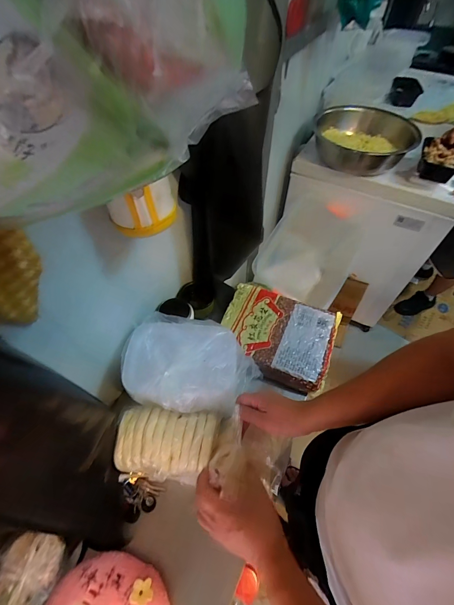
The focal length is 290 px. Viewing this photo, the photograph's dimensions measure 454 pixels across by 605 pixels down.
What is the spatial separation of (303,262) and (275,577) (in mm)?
1262

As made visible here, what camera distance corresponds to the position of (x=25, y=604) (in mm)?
474

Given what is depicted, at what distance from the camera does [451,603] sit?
20.5cm

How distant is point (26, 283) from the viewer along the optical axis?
35.3 centimetres

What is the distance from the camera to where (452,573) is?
0.210m

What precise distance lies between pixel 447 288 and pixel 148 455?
7.102 ft

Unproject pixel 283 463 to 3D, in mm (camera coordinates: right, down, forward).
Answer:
(103, 296, 531)

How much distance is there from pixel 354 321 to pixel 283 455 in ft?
4.661

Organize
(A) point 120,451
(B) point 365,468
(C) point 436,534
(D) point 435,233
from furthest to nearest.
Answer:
1. (D) point 435,233
2. (A) point 120,451
3. (B) point 365,468
4. (C) point 436,534

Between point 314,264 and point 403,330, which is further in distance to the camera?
point 403,330

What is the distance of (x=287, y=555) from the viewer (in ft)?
1.242

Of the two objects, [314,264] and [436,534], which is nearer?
[436,534]

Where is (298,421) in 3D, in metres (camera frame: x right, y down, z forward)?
(0.116, 0.192, 0.467)

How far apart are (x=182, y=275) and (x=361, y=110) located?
1.182m

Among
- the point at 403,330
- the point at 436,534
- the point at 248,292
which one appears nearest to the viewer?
the point at 436,534

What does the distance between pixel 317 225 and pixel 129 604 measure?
1329mm

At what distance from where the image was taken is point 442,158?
1.096 meters

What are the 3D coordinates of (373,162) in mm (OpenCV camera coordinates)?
(537, -514, 1058)

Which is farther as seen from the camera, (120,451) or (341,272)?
(341,272)

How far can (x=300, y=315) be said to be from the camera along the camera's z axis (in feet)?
2.491

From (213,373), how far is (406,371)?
1.022ft

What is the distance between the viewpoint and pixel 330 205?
1.267m

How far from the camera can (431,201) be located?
1.140m
